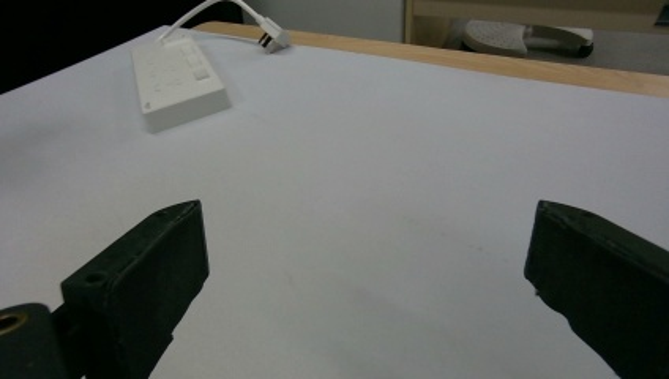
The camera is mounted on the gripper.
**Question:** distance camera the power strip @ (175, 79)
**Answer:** 38 centimetres

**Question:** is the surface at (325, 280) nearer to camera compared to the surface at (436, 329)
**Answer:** no

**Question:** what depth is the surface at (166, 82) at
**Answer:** 38 centimetres

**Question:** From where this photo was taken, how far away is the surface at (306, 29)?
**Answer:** 162 centimetres

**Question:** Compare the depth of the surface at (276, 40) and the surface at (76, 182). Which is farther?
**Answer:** the surface at (276, 40)

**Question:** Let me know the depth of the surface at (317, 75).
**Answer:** 41 centimetres

